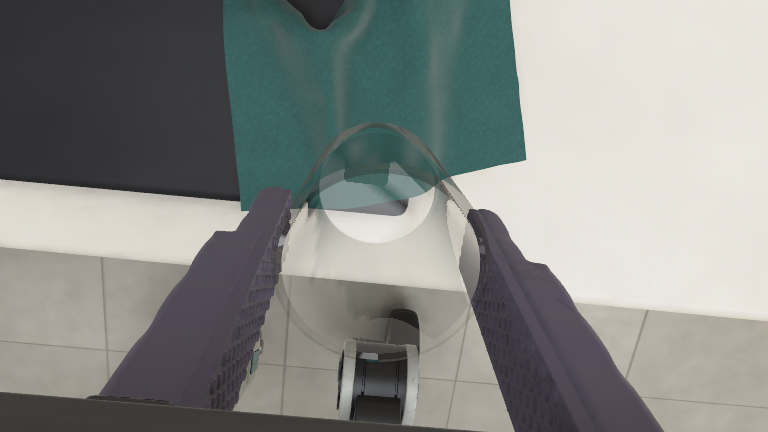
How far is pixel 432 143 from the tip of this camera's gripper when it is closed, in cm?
16.2

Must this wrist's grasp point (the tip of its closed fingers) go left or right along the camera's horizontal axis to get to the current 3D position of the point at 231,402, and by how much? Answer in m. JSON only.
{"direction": "left", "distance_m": 0.030}

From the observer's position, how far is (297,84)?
331mm

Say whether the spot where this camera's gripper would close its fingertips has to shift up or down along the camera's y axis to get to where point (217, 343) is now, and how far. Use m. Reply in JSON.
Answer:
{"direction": "down", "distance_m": 0.020}

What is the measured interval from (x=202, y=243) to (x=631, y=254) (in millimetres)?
305

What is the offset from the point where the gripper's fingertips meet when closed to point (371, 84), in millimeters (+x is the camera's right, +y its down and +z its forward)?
(-5, -84, 131)

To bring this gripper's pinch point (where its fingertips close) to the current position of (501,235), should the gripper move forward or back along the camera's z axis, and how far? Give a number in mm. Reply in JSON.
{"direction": "back", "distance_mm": 26}

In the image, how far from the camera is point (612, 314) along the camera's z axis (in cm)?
127.3

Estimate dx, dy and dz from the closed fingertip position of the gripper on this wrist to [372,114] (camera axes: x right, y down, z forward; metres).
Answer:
(-0.005, -0.067, 0.137)

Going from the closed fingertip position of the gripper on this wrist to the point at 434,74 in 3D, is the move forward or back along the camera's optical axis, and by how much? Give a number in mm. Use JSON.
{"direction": "forward", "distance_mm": 135}

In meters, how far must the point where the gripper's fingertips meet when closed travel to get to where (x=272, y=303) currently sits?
1.082

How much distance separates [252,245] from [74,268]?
123.2 cm

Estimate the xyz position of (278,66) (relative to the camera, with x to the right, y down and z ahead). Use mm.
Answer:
(-62, -88, 331)

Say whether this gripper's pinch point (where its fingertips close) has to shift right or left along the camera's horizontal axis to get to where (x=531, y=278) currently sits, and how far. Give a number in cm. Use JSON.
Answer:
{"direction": "right", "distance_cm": 4.2}

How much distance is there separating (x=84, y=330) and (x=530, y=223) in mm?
1183

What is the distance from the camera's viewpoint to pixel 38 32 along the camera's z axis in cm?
32.6

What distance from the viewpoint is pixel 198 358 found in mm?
103

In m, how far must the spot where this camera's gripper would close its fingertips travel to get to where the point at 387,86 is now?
0.155

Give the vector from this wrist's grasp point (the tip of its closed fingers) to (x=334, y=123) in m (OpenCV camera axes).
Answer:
(-0.027, -0.059, 0.124)

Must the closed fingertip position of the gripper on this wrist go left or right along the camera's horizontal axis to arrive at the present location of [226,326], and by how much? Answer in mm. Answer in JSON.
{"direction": "left", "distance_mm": 29}
